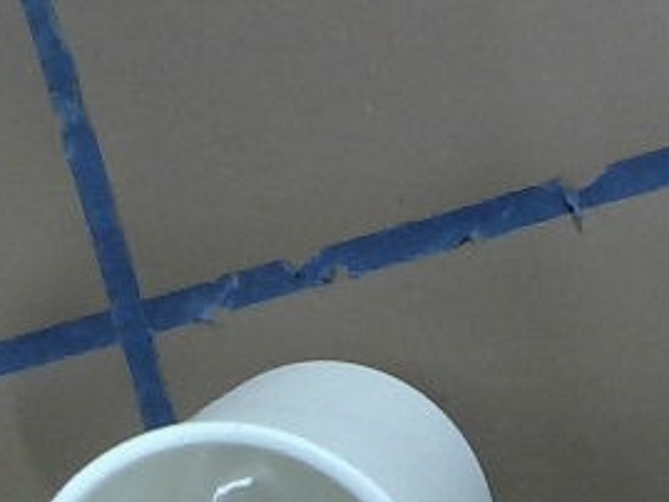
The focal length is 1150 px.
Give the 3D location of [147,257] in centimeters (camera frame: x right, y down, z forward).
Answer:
(-5.1, 0.1, 32.4)

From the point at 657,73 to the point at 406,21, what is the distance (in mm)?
67

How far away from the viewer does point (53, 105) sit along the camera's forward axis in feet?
1.072

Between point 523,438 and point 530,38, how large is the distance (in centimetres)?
10.4

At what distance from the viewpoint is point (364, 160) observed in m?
0.306

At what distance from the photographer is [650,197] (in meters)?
0.289

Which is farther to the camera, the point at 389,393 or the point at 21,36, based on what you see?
the point at 21,36

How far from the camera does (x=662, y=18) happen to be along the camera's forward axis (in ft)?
0.928

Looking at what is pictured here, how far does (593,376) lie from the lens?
0.976 feet

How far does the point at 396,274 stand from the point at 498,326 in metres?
0.030

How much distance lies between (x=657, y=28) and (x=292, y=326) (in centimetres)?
12.5

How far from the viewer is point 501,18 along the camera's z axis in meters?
0.293

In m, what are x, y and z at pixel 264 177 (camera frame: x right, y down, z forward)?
(-0.019, -0.020, 0.314)

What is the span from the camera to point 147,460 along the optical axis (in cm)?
23.9

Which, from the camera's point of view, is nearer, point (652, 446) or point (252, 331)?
point (652, 446)

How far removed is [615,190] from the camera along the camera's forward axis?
0.953 ft

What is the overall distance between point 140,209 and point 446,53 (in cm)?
9.6

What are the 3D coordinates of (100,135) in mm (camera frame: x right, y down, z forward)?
(-65, -33, 324)

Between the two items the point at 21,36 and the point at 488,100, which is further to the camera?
the point at 21,36

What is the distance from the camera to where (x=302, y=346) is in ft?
1.037

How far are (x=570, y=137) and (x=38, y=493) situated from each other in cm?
17.9
